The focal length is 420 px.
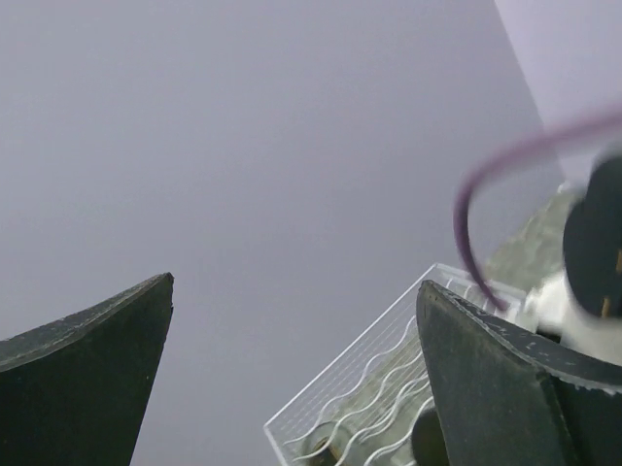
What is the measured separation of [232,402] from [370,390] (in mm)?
237

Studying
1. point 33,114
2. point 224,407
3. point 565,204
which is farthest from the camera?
point 565,204

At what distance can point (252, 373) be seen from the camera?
708 millimetres

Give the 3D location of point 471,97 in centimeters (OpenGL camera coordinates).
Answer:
(30.3, 25.6, -78.9)

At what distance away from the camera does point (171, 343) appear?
2.131 ft

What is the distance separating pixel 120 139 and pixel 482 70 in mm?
647

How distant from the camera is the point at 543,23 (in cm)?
73.2

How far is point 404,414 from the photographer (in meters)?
0.65

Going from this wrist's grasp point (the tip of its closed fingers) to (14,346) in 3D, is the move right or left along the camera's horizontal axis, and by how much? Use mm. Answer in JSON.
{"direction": "left", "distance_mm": 54}

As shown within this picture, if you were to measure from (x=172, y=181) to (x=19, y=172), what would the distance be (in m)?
0.19

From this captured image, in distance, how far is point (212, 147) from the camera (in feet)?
2.04

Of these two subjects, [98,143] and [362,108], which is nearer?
[98,143]

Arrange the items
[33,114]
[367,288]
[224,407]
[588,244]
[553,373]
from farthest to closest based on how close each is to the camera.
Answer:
[367,288] > [224,407] > [33,114] > [588,244] > [553,373]

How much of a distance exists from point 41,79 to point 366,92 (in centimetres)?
47.1

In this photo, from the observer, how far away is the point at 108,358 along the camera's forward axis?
0.10m

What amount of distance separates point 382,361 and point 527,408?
72.4cm

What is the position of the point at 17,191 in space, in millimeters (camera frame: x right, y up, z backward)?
(-379, 53, -536)

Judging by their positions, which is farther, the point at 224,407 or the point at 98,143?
the point at 224,407

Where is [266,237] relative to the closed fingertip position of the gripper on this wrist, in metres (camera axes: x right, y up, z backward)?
(-0.065, 0.011, -0.530)

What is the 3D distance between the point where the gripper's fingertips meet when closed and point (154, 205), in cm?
50.9

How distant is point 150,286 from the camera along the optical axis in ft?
0.42

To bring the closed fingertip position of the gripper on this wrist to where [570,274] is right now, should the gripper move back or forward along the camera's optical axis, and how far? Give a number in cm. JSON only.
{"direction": "forward", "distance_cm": 3.8}

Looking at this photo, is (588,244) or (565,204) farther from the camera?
(565,204)

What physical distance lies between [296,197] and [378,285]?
0.23 meters

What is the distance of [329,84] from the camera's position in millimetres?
678

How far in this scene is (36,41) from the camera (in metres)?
0.52

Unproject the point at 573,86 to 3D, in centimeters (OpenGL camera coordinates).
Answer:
(48.1, 26.8, -76.2)
